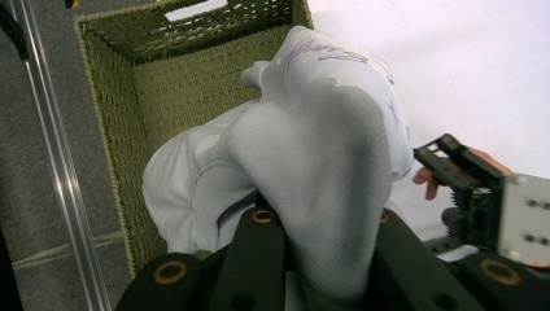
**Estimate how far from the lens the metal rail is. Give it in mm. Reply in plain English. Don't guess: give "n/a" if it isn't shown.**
Around 1077 mm.

